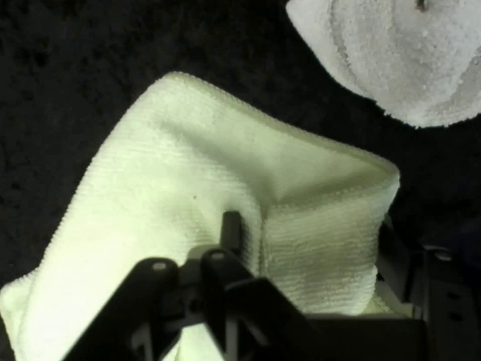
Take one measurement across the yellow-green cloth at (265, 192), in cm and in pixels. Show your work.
True size ≈ 16.0 cm
Edge pixels: (58, 225), (398, 172)
Apparent size = √((398 - 58)² + (225 - 172)²) = 344 px
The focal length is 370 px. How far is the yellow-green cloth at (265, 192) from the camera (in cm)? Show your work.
Depth = focal length × true size / apparent size = 370 × 16.0 / 344 = 17.2 cm
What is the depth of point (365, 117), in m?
0.174
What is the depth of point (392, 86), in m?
0.145
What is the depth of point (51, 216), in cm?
21.2
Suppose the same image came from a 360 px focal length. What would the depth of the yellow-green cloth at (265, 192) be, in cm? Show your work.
Depth = focal length × true size / apparent size = 360 × 16.0 / 344 = 16.7 cm
